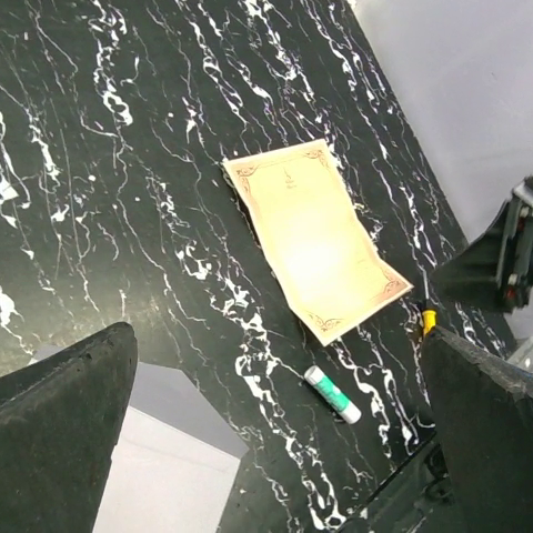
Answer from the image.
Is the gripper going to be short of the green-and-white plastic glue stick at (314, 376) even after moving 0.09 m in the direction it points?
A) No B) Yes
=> B
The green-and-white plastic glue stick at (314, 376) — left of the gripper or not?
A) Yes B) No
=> B
